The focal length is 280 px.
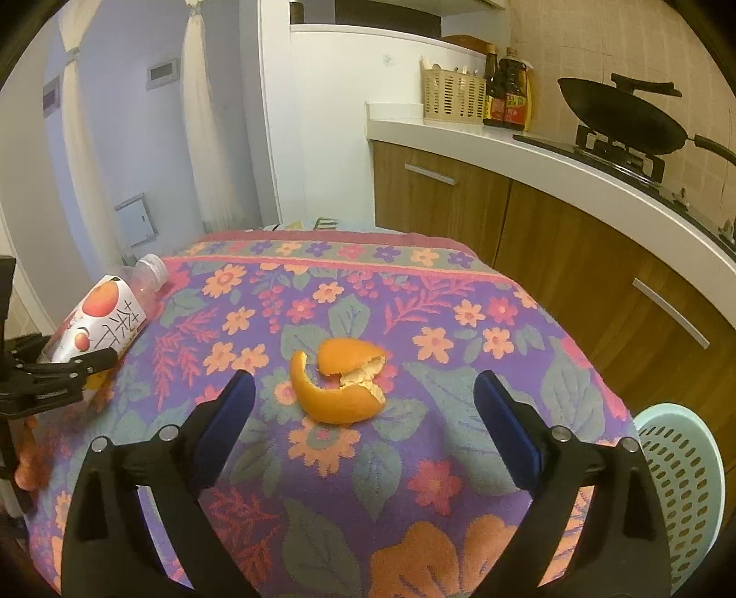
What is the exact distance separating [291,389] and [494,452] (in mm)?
131

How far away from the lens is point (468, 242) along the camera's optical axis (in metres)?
0.493

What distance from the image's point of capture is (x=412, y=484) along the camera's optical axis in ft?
0.402

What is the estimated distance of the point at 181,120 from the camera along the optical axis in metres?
1.243

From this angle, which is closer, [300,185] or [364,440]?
[364,440]

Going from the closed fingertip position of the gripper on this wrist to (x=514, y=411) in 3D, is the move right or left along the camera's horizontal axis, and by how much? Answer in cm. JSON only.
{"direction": "right", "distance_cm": 4.8}

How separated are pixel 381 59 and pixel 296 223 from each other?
1.662ft

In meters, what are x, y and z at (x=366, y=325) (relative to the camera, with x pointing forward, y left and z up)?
(0.215, 0.001, -0.020)

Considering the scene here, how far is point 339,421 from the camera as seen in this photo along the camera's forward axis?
0.142m

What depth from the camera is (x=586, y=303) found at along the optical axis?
31.2cm

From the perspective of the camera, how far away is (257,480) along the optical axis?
0.410 ft

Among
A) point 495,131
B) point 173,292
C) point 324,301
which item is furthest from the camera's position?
point 495,131

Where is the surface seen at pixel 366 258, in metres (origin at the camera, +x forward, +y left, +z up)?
(0.287, 0.001, 0.042)

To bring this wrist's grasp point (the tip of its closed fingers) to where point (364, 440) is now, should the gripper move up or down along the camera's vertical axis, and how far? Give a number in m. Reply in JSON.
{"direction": "down", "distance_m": 0.042}

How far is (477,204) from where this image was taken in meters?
0.437

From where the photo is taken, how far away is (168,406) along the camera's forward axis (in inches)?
6.24

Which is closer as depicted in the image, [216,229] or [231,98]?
[231,98]

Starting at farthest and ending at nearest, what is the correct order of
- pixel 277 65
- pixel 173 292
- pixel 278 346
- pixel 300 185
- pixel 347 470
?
pixel 300 185 > pixel 277 65 > pixel 173 292 > pixel 278 346 > pixel 347 470

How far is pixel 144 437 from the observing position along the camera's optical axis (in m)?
0.137

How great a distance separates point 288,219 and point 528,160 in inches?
20.49

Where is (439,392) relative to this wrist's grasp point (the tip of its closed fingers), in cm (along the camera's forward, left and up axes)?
(3.6, -4.4, -2.1)

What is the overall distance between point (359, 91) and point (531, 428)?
0.700 meters

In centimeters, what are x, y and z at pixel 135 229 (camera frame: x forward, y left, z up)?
(145.4, 162.3, 48.7)

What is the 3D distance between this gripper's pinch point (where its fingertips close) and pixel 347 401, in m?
0.020

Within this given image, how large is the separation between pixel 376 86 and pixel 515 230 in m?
0.479

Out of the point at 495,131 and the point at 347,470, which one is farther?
the point at 495,131

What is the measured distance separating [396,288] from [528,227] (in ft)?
0.871
